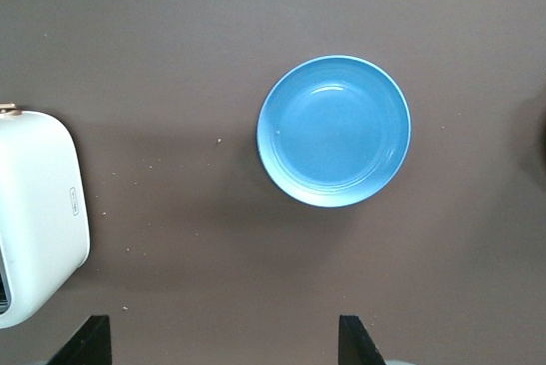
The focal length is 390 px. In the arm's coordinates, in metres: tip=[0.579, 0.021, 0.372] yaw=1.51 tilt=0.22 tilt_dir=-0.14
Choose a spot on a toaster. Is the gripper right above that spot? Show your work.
Toaster: at (4, 179)
Going straight down, the gripper lands at: (247, 138)
Gap right in the picture ≈ -0.237 m
Gap up in the picture ≈ -0.004 m
Picture right, in the arm's axes = (cos(yaw), sin(yaw)) = (cos(1.51), sin(1.51)) = (0.061, 0.998)
Picture up, in the arm's axes = (-sin(yaw), cos(yaw)) = (-0.998, 0.061)
Move = gap right × picture right + gap up × picture up = -0.237 × (0.061, 0.998) + (-0.004) × (-0.998, 0.061) = (-0.010, -0.237) m
Target = tip + move = (0.579, 0.021) + (-0.010, -0.237) = (0.569, -0.216) m
Distance to move = √((-0.010)² + (-0.237)²) = 0.237 m
Lined up (within 0.02 m)? 0.237 ≥ 0.02, so no
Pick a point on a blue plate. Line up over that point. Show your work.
Blue plate: at (334, 127)
Going straight down, the gripper lands at: (247, 138)
Gap right in the picture ≈ 0.117 m
Gap up in the picture ≈ 0.014 m
Picture right, in the arm's axes = (cos(yaw), sin(yaw)) = (cos(1.51), sin(1.51)) = (0.061, 0.998)
Picture up, in the arm's axes = (-sin(yaw), cos(yaw)) = (-0.998, 0.061)
Move = gap right × picture right + gap up × picture up = 0.117 × (0.061, 0.998) + 0.014 × (-0.998, 0.061) = (-0.007, 0.118) m
Target = tip + move = (0.579, 0.021) + (-0.007, 0.118) = (0.572, 0.139) m
Distance to move = √((-0.007)² + 0.118²) = 0.118 m
Already lined up (within 0.02 m)? 0.118 ≥ 0.02, so no
